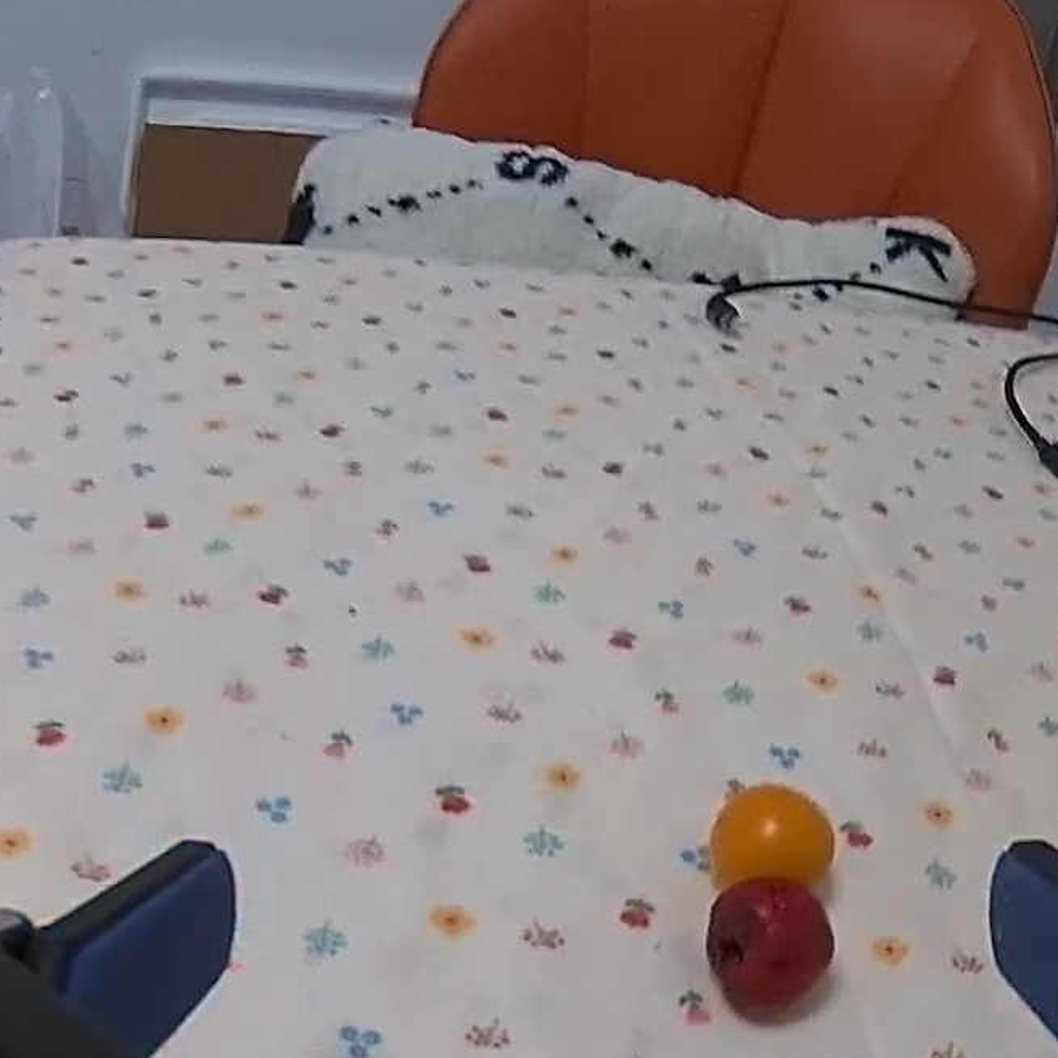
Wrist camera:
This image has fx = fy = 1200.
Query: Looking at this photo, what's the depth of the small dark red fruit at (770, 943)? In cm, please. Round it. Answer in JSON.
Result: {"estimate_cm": 21}
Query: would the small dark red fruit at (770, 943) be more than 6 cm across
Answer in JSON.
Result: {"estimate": false}
